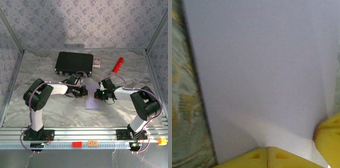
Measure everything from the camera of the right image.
Question: How much farther from the camera is point (302, 153) than point (267, 128) in millimeters? Digits only.
Answer: 31

Question: What distance separates the sheet at (266, 59) from point (325, 39) in millimeters? Digits only.
Answer: 50

Question: What distance separates point (257, 36) from the camera in millimeters? Digits only.
Answer: 73

Question: point (325, 39) vs point (227, 91), which is further away
Answer: point (325, 39)

Question: Estimate the real-world distance between point (302, 153) and point (227, 91). Give it in millimeters. Digits only.
Answer: 80

Question: which one is more distant point (232, 13) or point (275, 90)
Answer: point (275, 90)

